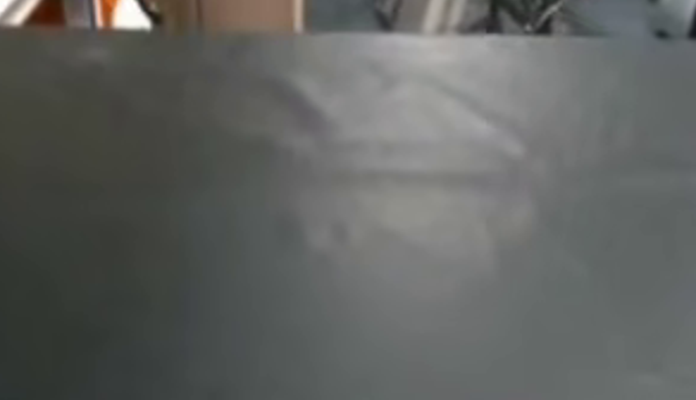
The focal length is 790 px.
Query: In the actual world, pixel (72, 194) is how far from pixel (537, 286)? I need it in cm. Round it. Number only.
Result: 21
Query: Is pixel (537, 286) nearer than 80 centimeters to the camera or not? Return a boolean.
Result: true
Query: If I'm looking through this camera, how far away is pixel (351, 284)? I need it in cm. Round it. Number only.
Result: 30
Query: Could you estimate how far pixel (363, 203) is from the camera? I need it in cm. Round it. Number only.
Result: 35
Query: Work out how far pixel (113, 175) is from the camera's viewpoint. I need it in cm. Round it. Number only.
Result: 36
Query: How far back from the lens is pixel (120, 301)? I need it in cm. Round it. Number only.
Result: 29
